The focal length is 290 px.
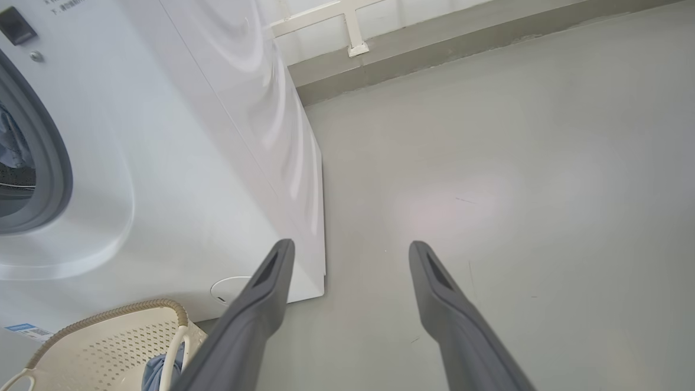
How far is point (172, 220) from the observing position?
31.8 cm

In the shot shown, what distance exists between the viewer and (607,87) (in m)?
0.65

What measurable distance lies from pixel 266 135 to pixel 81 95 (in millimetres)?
190

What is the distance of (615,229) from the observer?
16.87 inches

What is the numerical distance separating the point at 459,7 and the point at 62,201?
1.25 metres

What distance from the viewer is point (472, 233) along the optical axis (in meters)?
0.50

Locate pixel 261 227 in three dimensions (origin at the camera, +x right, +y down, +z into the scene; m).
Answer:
(-0.099, 0.036, 0.338)

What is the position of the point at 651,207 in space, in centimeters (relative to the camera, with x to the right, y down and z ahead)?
(45.9, 1.7, 43.5)

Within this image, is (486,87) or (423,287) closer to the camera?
(423,287)

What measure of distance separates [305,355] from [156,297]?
238mm

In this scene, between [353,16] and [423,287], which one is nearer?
[423,287]

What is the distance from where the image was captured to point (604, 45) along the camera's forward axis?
0.77 meters

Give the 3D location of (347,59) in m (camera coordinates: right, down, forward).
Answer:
(-0.001, -0.464, 1.011)

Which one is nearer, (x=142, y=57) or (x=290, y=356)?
(x=142, y=57)

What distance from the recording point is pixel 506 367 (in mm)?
61

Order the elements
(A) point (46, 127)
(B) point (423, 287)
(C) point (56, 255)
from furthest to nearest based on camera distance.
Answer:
(C) point (56, 255) → (A) point (46, 127) → (B) point (423, 287)

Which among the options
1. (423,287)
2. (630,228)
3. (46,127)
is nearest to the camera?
(423,287)

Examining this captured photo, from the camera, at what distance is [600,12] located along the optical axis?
868mm

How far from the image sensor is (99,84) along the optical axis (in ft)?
0.71

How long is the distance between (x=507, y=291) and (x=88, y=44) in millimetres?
521

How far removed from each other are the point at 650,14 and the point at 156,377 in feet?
4.70

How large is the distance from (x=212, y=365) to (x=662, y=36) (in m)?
1.16

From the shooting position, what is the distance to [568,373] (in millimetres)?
330
